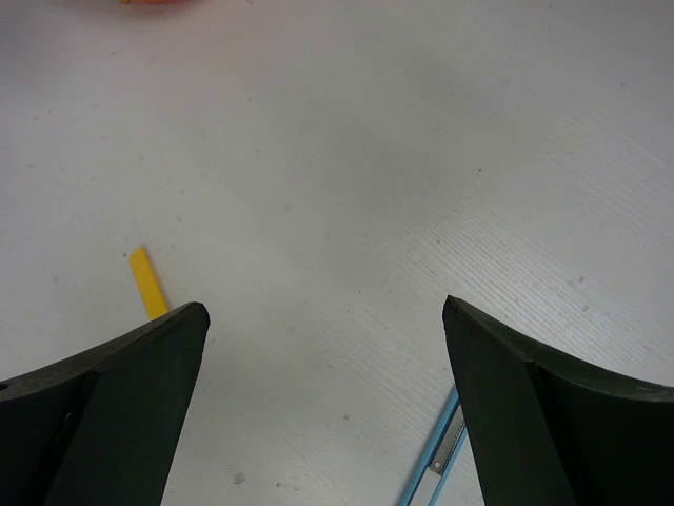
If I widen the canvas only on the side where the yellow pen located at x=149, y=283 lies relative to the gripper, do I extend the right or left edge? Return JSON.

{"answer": "left"}

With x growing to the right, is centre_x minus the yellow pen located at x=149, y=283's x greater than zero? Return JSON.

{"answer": "yes"}

